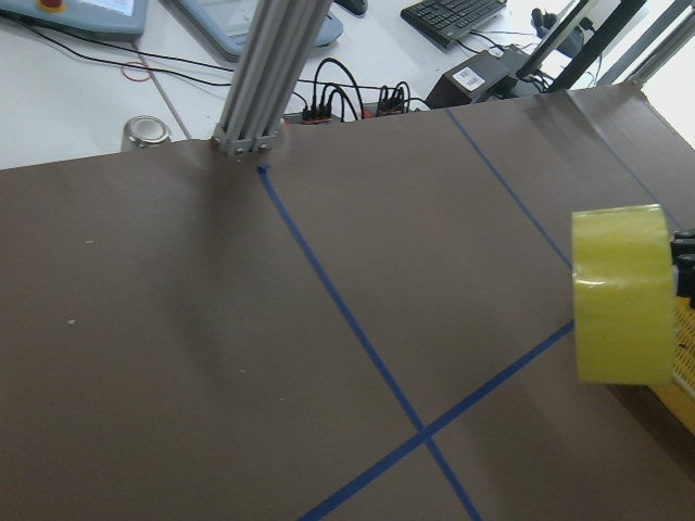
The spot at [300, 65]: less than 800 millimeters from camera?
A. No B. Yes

B. Yes

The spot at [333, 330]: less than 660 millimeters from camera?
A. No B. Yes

B. Yes

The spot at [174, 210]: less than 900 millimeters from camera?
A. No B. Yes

B. Yes

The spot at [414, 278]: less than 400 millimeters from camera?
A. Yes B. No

B. No

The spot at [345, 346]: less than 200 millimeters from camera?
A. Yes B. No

B. No

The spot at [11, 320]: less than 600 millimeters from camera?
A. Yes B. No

A. Yes

